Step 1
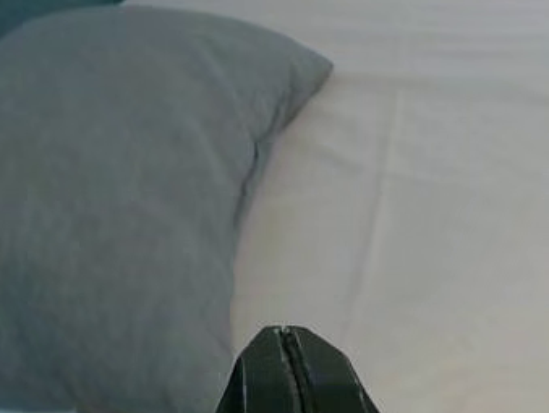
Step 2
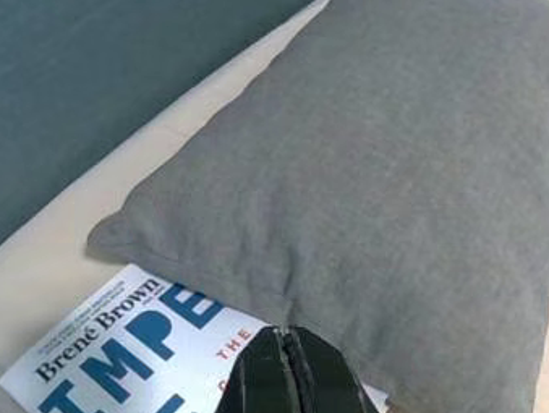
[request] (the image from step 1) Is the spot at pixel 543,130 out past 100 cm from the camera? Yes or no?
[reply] No.
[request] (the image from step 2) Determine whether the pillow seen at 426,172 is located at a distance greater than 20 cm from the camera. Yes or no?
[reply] Yes.
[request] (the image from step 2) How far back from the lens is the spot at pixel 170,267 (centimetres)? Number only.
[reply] 41.9
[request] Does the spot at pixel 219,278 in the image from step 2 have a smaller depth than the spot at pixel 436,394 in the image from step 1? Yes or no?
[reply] No.
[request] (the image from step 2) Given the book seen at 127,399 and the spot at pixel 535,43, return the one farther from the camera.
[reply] spot at pixel 535,43
